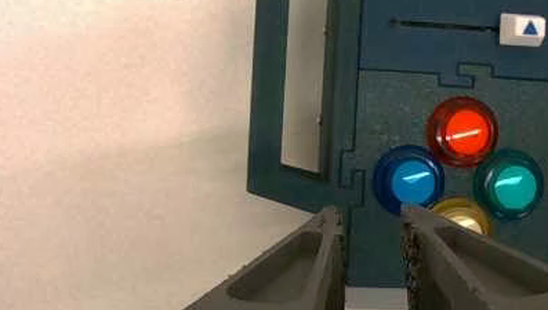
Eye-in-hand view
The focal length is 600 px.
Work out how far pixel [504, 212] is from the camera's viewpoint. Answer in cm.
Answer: approx. 27 cm
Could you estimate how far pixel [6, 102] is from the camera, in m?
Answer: approx. 0.35 m
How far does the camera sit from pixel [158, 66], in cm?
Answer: approx. 35 cm
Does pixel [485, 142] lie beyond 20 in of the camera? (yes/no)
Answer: no
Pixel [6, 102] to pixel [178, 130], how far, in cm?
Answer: approx. 10 cm
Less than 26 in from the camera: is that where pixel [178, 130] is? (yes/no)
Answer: yes
